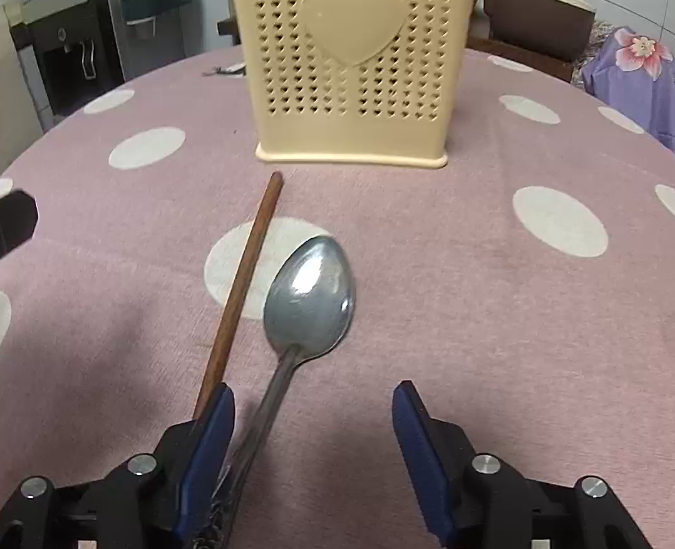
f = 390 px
Say the depth of the holder at pixel (349, 51). I need it in millimetres. A rough figure will do. Leave out the unit.
Answer:
194
please estimate depth for the chopstick at pixel (244, 282)
I need it in millimetres. A rough figure will do. Leave out the unit.
Answer:
175
Need depth of the spoon at pixel (309, 296) from the camera. I need it in millimetres. A rough figure will do. Leave out the unit.
Answer:
150
How much deeper does point (372, 187) sit in the image than point (183, 440), in millimetres? A rough figure will do. Leave out the unit.
Answer:
151
distance camera point (439, 143)
I need it in millimetres. A rough figure will do. Leave out the unit.
Answer:
240
Guess how far point (587, 99) is from the lens. I need it in millimetres. A rough figure will do. Leave out the unit.
Answer:
407
distance from point (208, 214) to the holder at pixel (349, 51), in millimetres? A rough figure will do. Leave out the unit.
Answer:
125
Compute the depth of point (208, 214) in camera coordinates. I need it in millimetres. A rough figure will do. Leave out the unit.
Answer:
215
